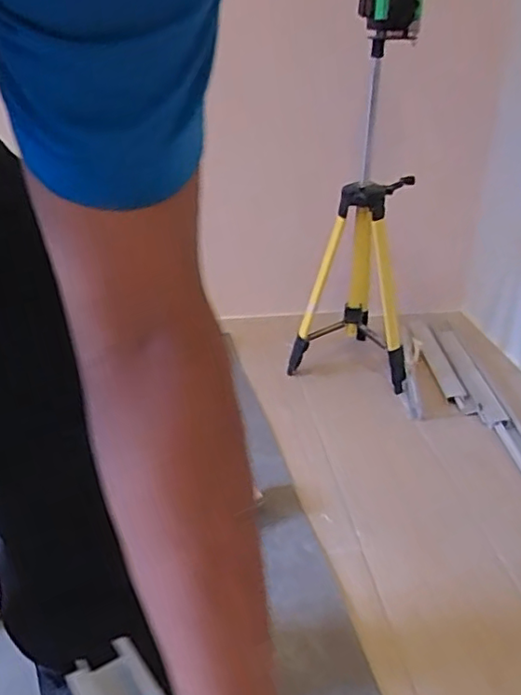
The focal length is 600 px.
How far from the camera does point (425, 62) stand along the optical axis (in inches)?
57.45

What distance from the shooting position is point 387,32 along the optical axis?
1026mm

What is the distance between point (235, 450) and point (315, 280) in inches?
37.50

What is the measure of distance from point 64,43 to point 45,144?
42 mm

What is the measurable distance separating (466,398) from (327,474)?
1.165 ft

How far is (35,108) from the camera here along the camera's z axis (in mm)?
238

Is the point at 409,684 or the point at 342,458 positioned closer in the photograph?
the point at 409,684

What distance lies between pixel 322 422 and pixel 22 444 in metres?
0.813

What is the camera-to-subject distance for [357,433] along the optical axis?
47.49 inches

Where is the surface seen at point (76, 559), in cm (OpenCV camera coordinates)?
(-15.6, 18.0, 50.5)

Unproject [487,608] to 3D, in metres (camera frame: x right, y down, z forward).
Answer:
(0.313, 0.360, 0.836)

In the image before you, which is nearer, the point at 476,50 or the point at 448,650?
the point at 448,650

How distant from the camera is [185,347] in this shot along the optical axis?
0.319 metres

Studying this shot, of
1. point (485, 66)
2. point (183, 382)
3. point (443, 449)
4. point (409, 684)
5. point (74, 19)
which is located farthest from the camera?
point (485, 66)

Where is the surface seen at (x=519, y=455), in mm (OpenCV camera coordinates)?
(456, 191, 1071)

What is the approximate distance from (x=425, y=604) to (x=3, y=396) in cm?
64.6

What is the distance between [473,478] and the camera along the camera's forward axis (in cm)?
106.1

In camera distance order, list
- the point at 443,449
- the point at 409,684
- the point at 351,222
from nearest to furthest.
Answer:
1. the point at 409,684
2. the point at 443,449
3. the point at 351,222

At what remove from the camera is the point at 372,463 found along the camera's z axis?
3.703 feet

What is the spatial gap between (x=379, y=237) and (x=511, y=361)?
0.442m

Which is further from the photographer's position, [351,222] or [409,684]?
[351,222]

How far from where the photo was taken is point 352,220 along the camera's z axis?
4.029 ft

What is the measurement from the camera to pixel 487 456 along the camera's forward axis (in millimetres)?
1093
